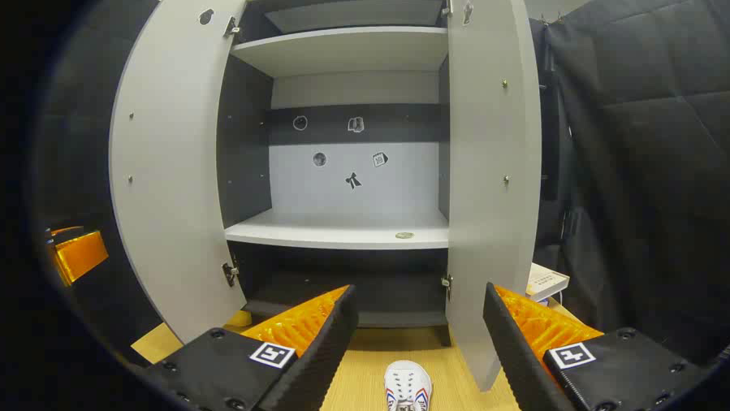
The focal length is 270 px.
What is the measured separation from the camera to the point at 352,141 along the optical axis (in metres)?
0.698

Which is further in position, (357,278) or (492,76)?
(357,278)

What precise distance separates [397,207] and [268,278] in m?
0.429

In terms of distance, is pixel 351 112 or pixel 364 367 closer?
pixel 364 367

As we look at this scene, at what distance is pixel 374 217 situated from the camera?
0.619 meters

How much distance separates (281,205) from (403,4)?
70.9cm

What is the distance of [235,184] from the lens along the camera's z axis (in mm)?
562

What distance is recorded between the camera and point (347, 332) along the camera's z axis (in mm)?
129

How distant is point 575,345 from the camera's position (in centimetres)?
5.7

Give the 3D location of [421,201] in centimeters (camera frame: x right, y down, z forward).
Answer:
(15.7, -1.3, 71.8)

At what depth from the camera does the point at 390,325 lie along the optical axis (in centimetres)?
46.2

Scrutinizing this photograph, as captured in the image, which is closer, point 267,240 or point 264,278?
point 267,240

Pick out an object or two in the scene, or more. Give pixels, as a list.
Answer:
- white shoe (408, 397)

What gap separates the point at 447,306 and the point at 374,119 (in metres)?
0.556

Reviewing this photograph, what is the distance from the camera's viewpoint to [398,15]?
0.503m

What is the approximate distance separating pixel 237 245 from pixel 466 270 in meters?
0.486

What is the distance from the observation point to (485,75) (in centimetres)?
21.9

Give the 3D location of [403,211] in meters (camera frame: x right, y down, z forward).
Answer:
(0.107, 0.020, 0.730)
